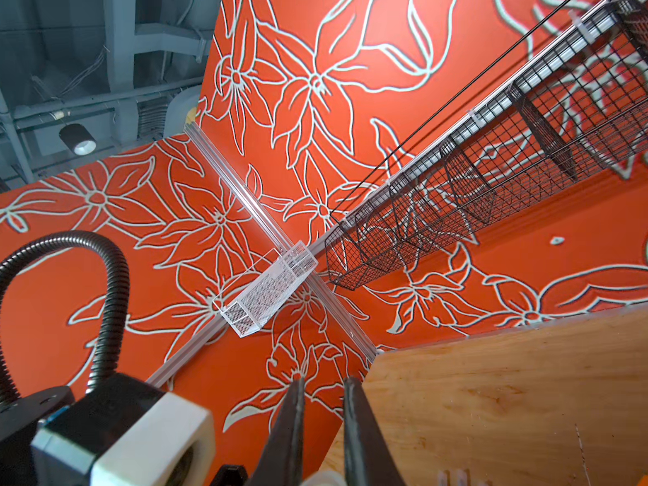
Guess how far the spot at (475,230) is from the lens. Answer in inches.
20.3 in.

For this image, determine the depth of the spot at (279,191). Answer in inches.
33.1 in.

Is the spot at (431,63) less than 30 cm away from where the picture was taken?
Nope.

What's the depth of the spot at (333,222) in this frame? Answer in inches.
30.4 in.

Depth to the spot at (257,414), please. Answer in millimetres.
721 mm.

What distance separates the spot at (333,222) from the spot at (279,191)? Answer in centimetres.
19.9 cm.

